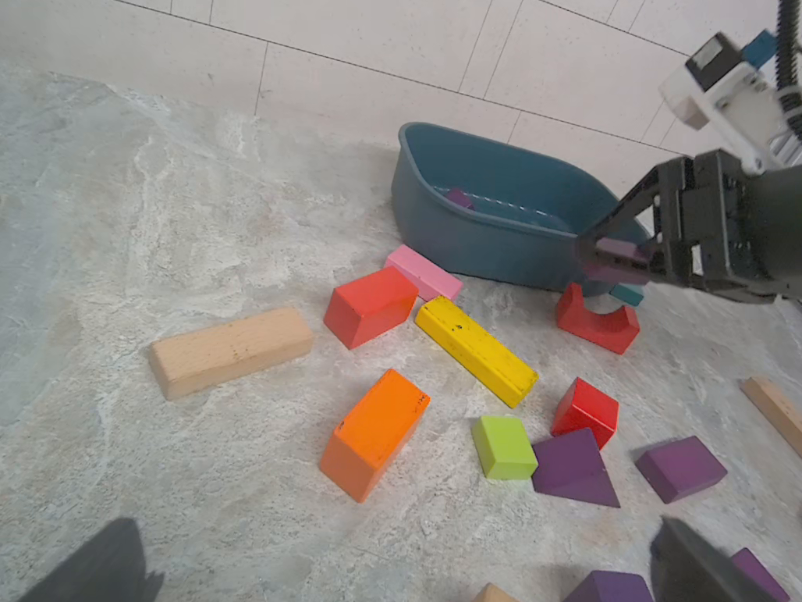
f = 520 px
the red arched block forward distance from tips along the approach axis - 328 millimeters
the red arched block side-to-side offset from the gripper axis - 175 millimeters to the right
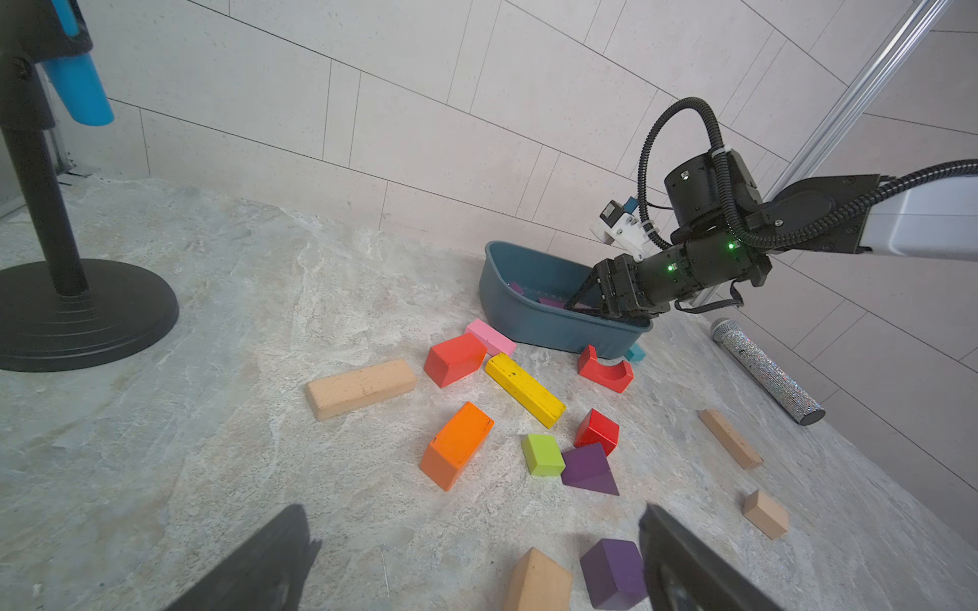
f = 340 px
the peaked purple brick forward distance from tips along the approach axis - 161 millimeters
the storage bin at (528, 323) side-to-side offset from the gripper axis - 67 millimeters to the right
